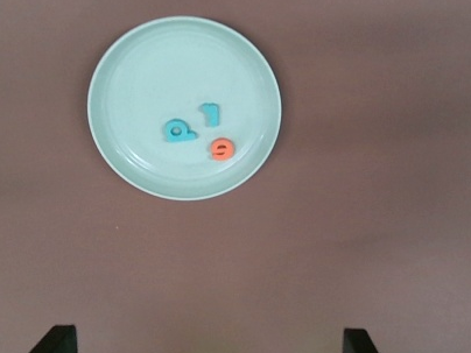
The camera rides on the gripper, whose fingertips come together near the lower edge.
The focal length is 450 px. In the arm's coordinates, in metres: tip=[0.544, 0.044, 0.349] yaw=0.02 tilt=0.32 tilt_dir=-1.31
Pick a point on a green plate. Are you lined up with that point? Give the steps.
Green plate: at (183, 87)
Going straight down, the gripper lands at: (203, 94)
Error right in the image ~ -0.020 m
Error up in the image ~ 0.008 m
Image right, in the arm's axes = (cos(yaw), sin(yaw)) = (cos(0.02), sin(0.02)) = (1.000, 0.020)
Image up, in the arm's axes = (-sin(yaw), cos(yaw)) = (-0.020, 1.000)
Move = error right * image right + error up * image up = -0.020 * (1.000, 0.020) + 0.008 * (-0.020, 1.000) = (-0.020, 0.008) m
Goal = tip + move = (0.544, 0.044) + (-0.020, 0.008) = (0.524, 0.052) m
Length of the move = sqrt((-0.020)**2 + 0.008**2) = 0.022 m
Lined up (within 0.02 m)? 0.022 >= 0.02, so no
